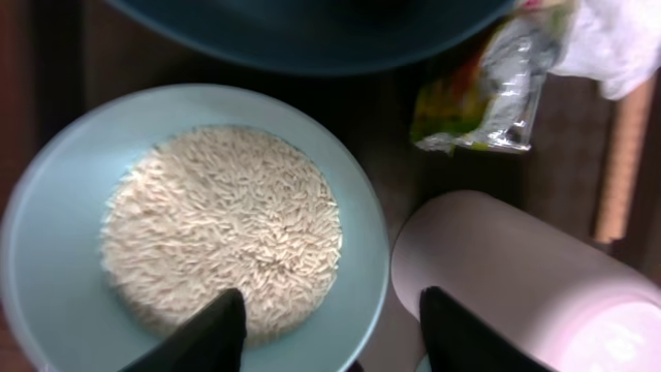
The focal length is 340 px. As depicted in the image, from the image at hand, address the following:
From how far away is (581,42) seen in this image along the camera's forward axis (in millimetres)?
151

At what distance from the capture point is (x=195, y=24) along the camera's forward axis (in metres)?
0.105

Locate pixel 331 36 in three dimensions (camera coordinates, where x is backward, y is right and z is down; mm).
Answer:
(-136, -1, -61)

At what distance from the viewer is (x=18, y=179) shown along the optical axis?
0.438ft

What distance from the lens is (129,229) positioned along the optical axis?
13.1 centimetres

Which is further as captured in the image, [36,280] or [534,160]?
[534,160]

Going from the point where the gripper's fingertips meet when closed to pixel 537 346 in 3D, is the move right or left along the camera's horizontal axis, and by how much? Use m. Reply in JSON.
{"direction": "right", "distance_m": 0.058}

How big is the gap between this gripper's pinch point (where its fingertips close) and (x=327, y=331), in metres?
0.053

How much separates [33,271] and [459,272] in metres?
0.150

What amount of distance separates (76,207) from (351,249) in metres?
0.106

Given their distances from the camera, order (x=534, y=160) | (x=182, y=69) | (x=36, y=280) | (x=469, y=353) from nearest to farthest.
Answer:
(x=469, y=353) → (x=36, y=280) → (x=182, y=69) → (x=534, y=160)

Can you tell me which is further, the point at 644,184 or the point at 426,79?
the point at 644,184

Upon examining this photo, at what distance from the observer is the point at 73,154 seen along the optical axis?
0.113 meters

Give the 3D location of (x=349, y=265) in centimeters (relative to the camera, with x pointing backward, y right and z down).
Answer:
(-14.4, 0.7, 3.3)

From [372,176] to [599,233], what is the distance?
13.9 centimetres

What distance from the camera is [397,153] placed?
160mm

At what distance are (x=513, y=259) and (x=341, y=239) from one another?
0.219 ft

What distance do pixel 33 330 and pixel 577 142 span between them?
249 mm

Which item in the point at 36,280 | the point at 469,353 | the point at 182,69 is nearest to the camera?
the point at 469,353

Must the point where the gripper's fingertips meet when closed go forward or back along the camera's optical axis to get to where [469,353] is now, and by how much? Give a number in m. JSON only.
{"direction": "back", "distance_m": 0.031}

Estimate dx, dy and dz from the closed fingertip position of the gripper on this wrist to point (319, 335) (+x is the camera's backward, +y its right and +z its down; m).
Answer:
(-0.047, -0.005, 0.029)

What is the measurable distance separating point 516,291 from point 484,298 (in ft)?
0.039

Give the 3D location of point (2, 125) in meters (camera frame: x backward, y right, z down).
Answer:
(-0.130, -0.129, -0.024)

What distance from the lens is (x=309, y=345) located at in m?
0.141

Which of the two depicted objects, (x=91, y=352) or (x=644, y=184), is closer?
(x=91, y=352)

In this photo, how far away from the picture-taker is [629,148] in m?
0.181

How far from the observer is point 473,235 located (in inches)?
5.32
